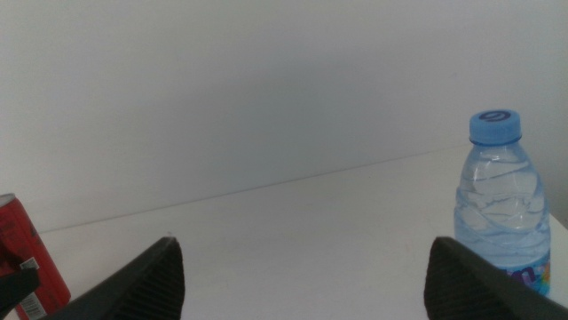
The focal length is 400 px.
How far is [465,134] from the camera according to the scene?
59.8 centimetres

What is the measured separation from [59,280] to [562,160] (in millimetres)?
706

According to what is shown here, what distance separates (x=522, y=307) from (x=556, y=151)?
64.1cm

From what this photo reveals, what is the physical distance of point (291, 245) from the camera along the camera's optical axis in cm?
47.3

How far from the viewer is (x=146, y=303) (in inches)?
3.61

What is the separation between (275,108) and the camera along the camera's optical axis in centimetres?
59.6

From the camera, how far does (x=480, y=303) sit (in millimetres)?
90

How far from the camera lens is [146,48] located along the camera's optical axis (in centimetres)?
57.0

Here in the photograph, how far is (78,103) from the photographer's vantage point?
1.998 feet

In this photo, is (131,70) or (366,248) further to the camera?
(131,70)

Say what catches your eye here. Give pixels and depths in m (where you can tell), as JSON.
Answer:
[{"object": "small clear water bottle", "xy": [499, 209]}, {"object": "can", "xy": [26, 258], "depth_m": 0.411}]

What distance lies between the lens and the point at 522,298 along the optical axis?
0.268 ft

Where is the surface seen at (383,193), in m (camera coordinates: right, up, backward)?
(0.141, -0.042, -0.535)

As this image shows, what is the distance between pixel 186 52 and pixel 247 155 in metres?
0.175

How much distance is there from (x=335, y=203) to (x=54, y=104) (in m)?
0.447

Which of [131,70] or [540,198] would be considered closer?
[540,198]

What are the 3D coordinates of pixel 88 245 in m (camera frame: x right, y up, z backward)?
(-0.288, -0.127, -0.611)

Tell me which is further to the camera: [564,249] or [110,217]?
[110,217]
